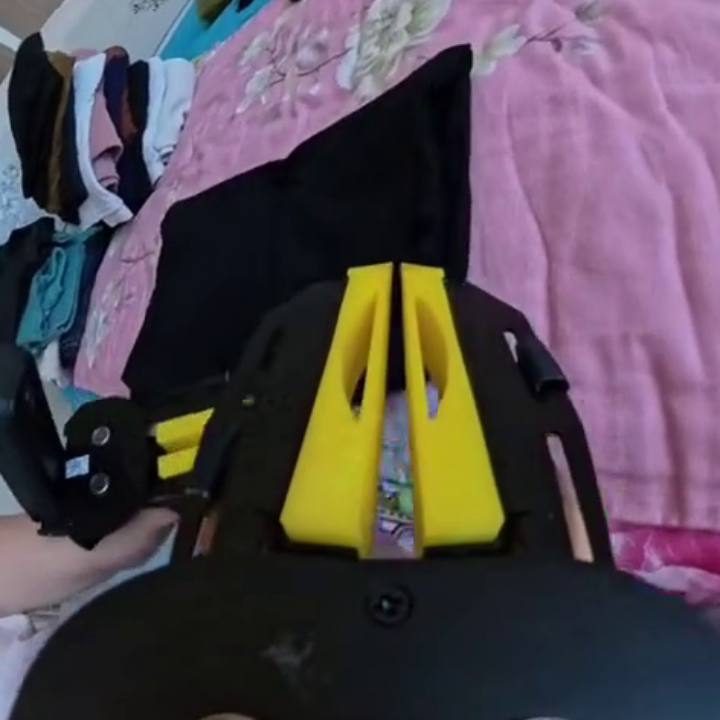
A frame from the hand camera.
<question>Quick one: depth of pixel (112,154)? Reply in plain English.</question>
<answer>Along the camera's viewing axis, pixel (112,154) is 66.5 cm out.</answer>
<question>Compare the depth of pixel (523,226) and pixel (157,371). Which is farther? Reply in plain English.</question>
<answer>Between pixel (523,226) and pixel (157,371), the one lying at greater depth is pixel (157,371).</answer>
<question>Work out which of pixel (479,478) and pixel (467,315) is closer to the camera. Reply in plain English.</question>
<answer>Of pixel (479,478) and pixel (467,315), the lower depth value goes to pixel (479,478).</answer>
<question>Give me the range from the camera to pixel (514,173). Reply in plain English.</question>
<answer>Pixel (514,173) sits 23.3 cm from the camera.</answer>
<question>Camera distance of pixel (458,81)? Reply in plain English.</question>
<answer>The z-distance from the camera to pixel (458,81) is 25.0 cm.</answer>
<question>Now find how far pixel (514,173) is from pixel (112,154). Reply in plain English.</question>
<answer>A string stretched from pixel (112,154) to pixel (514,173) would measure 75.9 cm.</answer>
